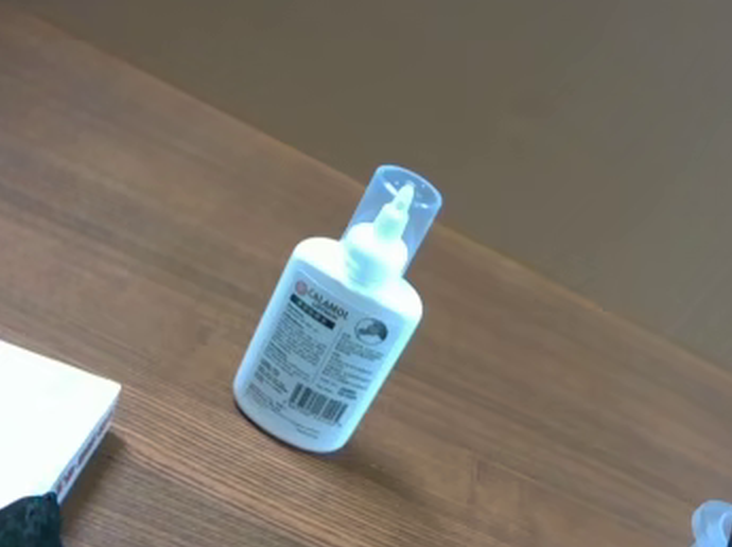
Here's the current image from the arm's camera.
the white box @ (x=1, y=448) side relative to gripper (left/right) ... Left
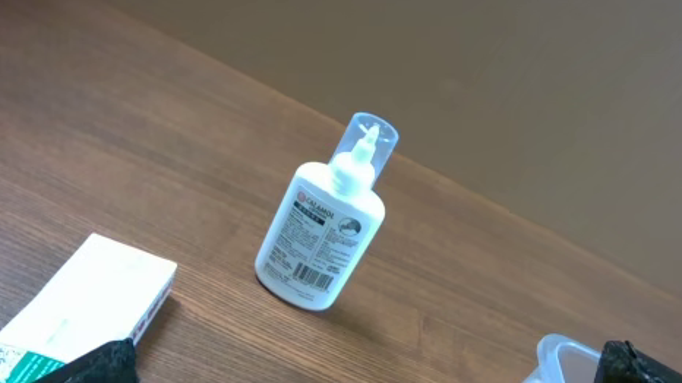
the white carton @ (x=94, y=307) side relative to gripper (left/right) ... Left
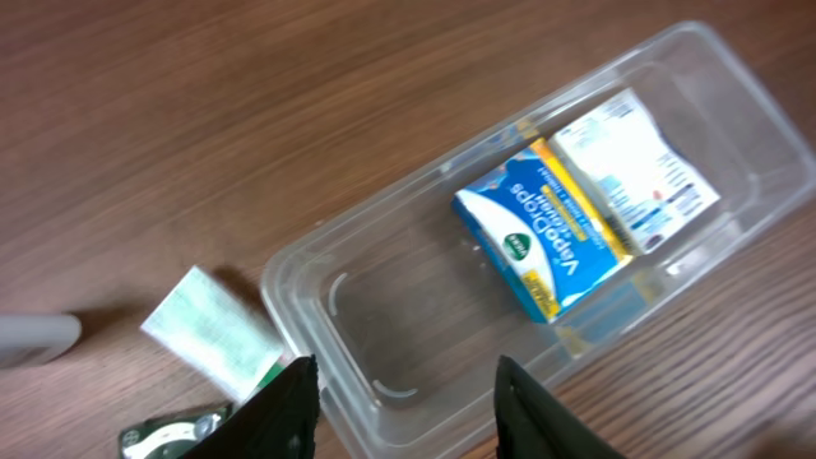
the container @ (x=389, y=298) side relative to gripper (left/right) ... Left
